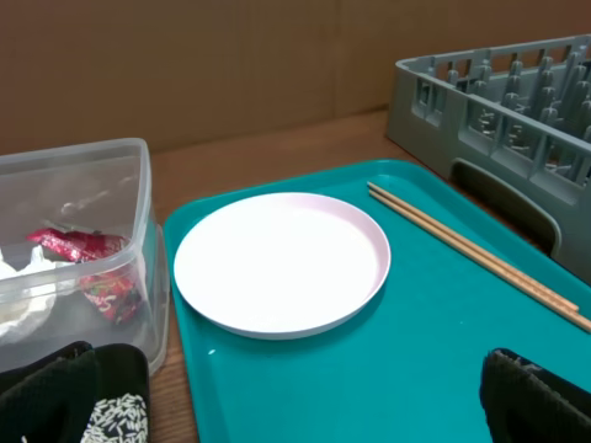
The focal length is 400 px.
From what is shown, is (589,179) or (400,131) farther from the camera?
(400,131)

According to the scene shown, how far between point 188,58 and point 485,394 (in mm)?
548

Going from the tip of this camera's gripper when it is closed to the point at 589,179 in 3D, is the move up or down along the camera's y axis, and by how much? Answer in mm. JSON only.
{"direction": "up", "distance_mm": 68}

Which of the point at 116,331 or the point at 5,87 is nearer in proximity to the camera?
the point at 116,331

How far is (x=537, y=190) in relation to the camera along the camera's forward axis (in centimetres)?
36.8

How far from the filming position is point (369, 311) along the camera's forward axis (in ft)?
1.04

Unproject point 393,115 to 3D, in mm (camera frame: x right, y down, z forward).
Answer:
(139, -151, 569)

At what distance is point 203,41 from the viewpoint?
1.750ft

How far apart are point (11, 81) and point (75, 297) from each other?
0.40 metres

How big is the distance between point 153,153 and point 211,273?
30.6cm

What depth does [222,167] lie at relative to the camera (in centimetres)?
53.7

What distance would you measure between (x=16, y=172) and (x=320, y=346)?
299 millimetres

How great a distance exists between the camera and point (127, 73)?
52.2 cm

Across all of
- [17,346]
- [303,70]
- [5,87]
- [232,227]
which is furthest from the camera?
[303,70]

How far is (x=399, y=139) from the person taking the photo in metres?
0.56

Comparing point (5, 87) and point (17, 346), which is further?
point (5, 87)

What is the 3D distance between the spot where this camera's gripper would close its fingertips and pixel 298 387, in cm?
18.8

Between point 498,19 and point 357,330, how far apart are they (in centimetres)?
63.3

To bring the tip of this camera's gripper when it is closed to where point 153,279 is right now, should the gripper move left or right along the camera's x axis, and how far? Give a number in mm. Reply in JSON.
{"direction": "left", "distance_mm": 99}

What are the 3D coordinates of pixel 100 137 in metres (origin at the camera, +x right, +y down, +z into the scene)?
(-0.271, -0.117, 0.551)

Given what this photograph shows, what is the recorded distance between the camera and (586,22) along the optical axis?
0.74m

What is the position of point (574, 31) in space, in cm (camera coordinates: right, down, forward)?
(51.9, -35.4, 74.2)

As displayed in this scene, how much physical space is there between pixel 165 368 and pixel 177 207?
218 mm

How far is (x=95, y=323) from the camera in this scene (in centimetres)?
24.1

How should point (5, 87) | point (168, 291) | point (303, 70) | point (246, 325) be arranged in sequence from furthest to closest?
point (303, 70) > point (5, 87) > point (168, 291) > point (246, 325)

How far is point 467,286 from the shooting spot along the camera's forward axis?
0.34 meters

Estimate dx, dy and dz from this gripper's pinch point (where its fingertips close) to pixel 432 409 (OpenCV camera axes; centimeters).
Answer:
(8.8, 8.4, 15.5)
